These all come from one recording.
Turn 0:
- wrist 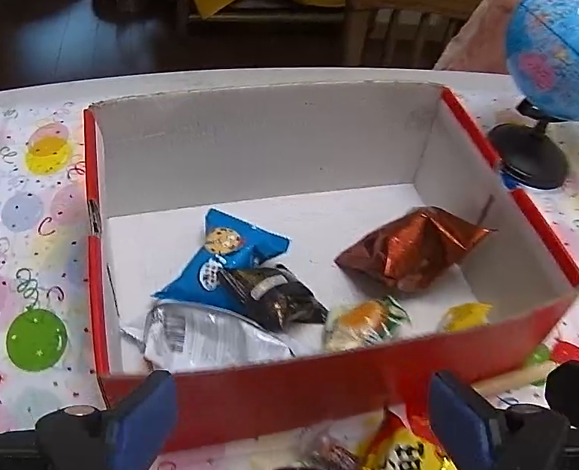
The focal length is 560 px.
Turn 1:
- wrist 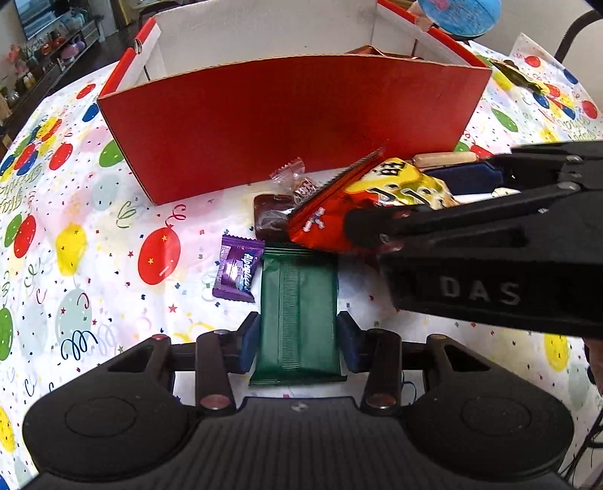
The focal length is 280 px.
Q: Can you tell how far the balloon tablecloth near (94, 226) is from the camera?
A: Along the camera's viewing axis, the balloon tablecloth near (94, 226) is 19.9 centimetres out.
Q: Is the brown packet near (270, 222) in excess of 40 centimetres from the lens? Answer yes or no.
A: No.
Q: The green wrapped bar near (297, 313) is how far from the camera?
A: The estimated depth of the green wrapped bar near (297, 313) from the camera is 15.5 centimetres.
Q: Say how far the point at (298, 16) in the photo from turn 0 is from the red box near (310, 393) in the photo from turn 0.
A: The distance of the point at (298, 16) in the photo from turn 0 from the red box near (310, 393) in the photo from turn 0 is about 205.6 centimetres.
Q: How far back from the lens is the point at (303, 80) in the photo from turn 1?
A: The point at (303, 80) in the photo from turn 1 lies at roughly 14.0 centimetres from the camera.
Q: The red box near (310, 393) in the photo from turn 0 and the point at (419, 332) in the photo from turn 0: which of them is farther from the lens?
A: For the red box near (310, 393) in the photo from turn 0 versus the point at (419, 332) in the photo from turn 0, the deeper object is the point at (419, 332) in the photo from turn 0.
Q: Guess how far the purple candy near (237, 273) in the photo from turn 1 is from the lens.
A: As far as I can tell, the purple candy near (237, 273) in the photo from turn 1 is 17.1 centimetres from the camera.
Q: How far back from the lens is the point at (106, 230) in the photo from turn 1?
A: The point at (106, 230) in the photo from turn 1 is at a depth of 19.7 centimetres.
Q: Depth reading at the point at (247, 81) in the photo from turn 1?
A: Along the camera's viewing axis, the point at (247, 81) in the photo from turn 1 is 13.3 centimetres out.
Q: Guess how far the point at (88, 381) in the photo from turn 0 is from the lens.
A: The depth at the point at (88, 381) in the photo from turn 0 is 34.4 centimetres.
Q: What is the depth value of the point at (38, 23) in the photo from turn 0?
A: The camera sees the point at (38, 23) in the photo from turn 0 at a depth of 217.2 centimetres.
